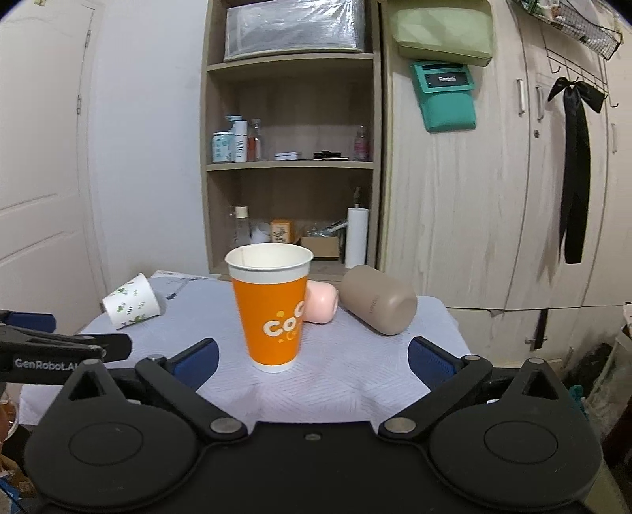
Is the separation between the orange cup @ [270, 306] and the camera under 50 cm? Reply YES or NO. YES
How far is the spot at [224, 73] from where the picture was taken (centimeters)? 69.8 cm
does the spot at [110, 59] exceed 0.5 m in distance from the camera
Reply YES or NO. YES
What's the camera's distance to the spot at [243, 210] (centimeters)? 93.5 cm
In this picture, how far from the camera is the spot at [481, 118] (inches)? 21.9 in
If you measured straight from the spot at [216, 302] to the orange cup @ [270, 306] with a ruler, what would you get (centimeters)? 23.2 cm
